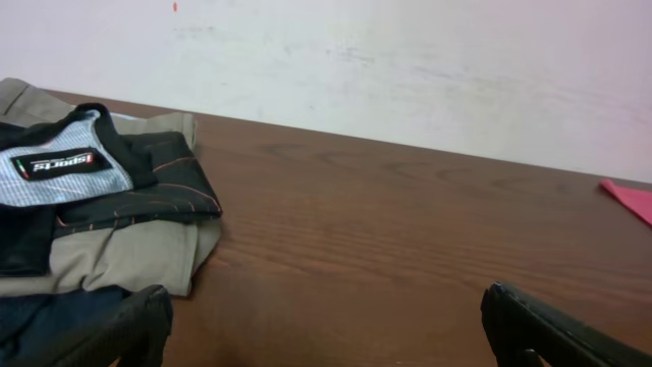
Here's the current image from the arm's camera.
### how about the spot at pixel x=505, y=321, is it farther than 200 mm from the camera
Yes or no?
No

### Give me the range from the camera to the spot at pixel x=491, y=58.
Approx. 55.3 cm

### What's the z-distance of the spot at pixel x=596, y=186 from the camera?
Approx. 64.1 cm

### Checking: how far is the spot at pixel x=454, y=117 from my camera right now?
Approx. 60.7 cm

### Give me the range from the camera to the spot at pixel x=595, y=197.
Approx. 59.8 cm

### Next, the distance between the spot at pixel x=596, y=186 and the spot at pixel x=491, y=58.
Approx. 34.1 cm

